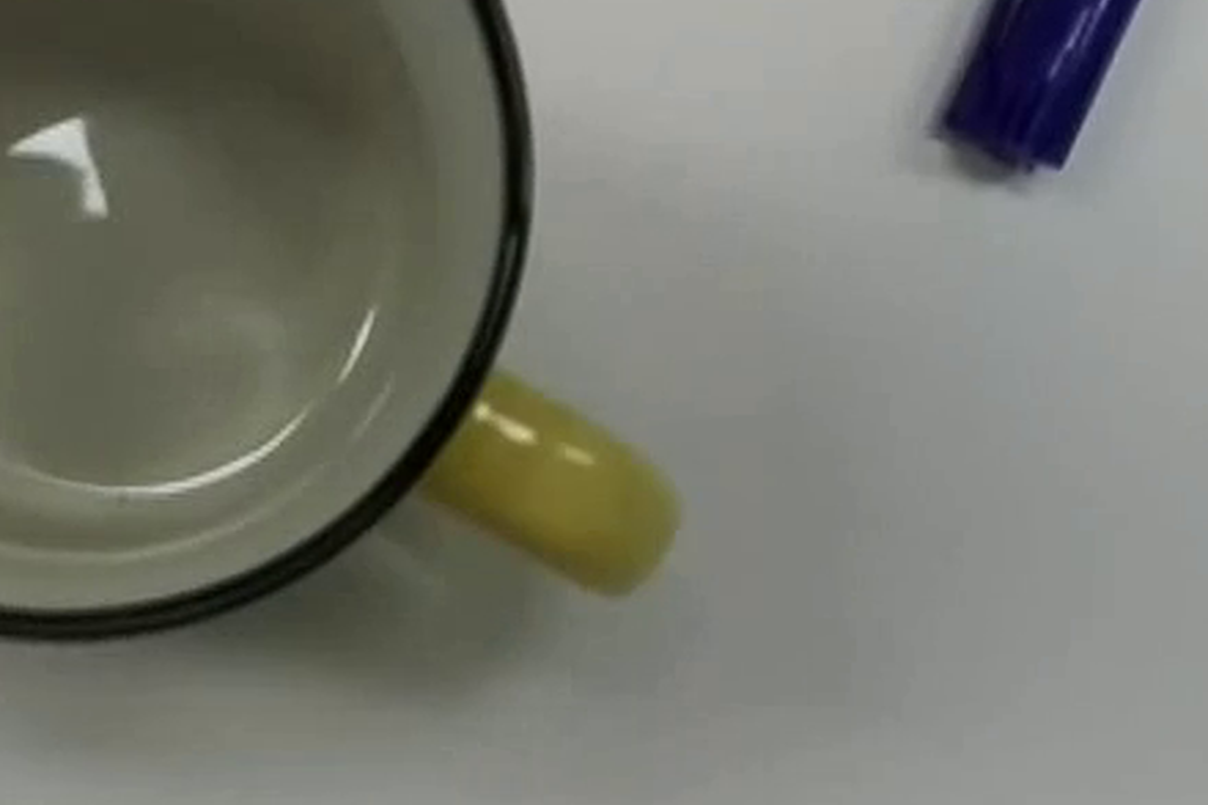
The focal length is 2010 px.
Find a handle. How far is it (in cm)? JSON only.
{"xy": [561, 487], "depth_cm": 22.7}
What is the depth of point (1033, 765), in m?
0.312
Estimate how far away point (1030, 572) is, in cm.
30.9
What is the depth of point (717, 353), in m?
0.298
